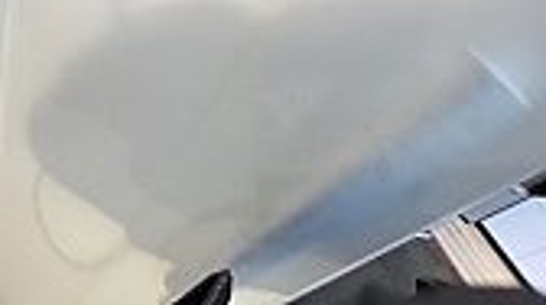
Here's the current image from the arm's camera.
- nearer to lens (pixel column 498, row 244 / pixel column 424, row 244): pixel column 424, row 244
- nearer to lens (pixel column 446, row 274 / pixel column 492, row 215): pixel column 446, row 274
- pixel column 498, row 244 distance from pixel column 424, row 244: 1.5 meters
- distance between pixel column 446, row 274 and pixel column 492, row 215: 1.6 meters
